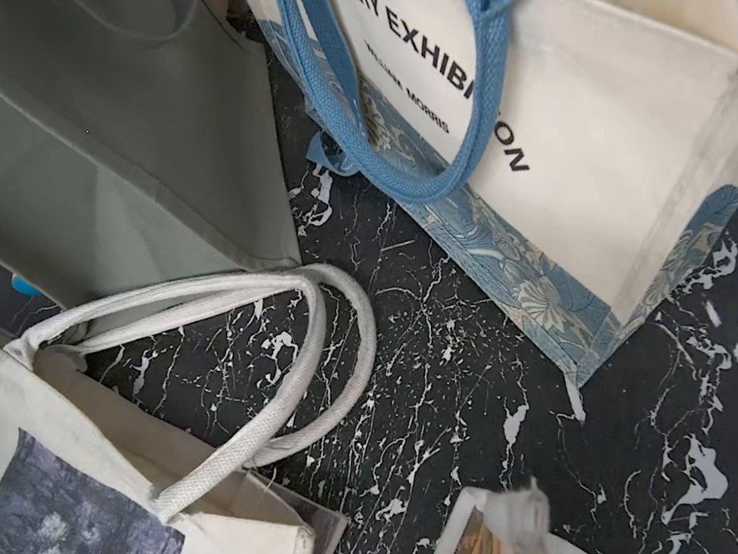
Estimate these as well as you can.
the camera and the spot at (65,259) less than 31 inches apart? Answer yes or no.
Yes.
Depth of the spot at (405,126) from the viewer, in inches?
13.1 inches.
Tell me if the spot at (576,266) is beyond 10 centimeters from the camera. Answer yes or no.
Yes.
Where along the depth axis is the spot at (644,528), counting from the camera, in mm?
292 millimeters.
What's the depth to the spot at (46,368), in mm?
418 millimeters.
